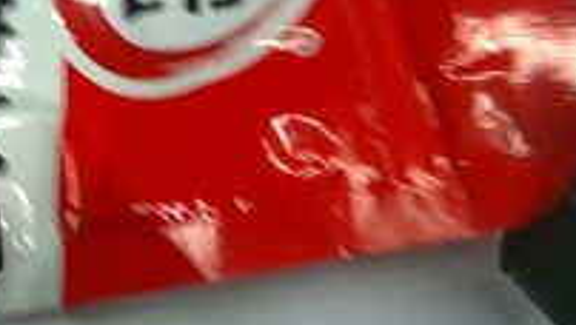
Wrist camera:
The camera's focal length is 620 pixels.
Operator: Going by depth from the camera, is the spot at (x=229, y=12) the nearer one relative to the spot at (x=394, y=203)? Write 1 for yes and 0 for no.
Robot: 0
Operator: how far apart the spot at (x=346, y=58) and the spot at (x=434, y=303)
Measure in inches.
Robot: 1.7 inches
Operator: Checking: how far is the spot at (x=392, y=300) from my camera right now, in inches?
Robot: 4.3 inches
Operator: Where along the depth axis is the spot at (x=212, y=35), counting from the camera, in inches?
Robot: 4.4 inches
